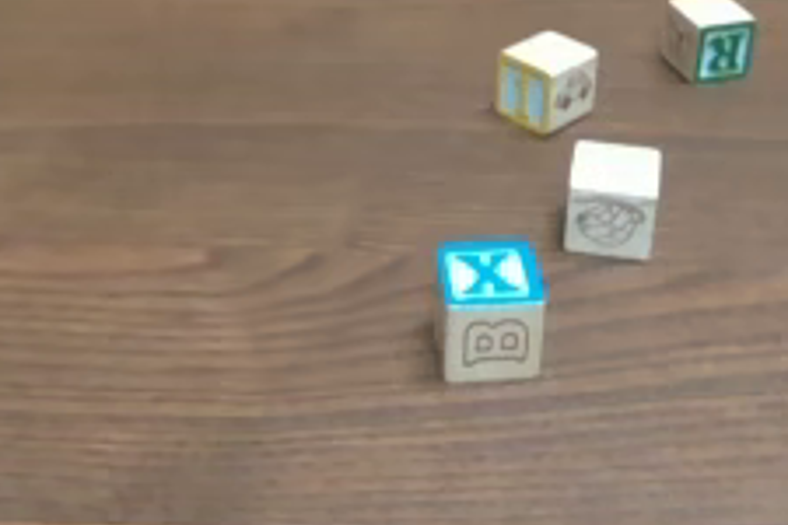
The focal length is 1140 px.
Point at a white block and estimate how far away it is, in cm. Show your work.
Location: (611, 169)
Edge pixels: (606, 257), (619, 145)
Size in the image = sqrt((619 - 606)**2 + (257 - 145)**2) = 113 px
Actual size ~ 3.9 cm
Distance = focal length * actual size / size in the image = 1140 * 3.9 / 113 = 39.3 cm
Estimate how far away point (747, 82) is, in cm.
52.0
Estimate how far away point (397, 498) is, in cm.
30.8
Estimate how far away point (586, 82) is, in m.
0.475
